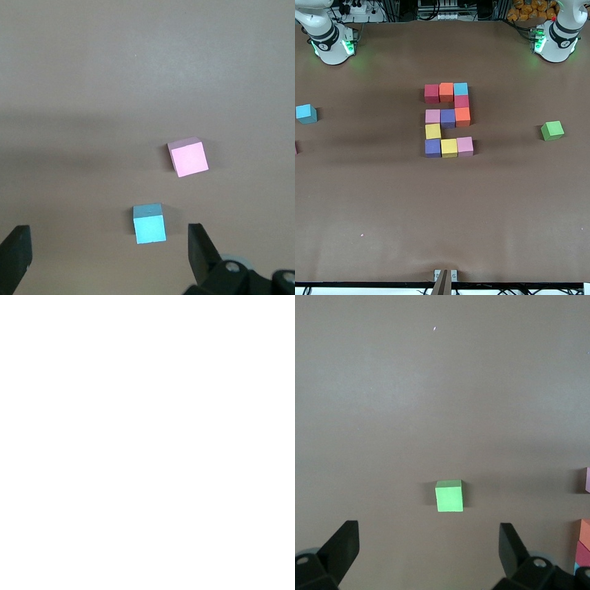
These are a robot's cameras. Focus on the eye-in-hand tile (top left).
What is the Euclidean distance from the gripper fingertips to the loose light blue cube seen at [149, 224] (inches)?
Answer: About 16.5 in.
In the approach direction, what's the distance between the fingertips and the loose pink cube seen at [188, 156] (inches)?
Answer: Around 14.1 in to go.
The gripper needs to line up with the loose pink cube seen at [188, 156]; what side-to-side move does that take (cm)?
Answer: I'd say 13.5 cm to the right.
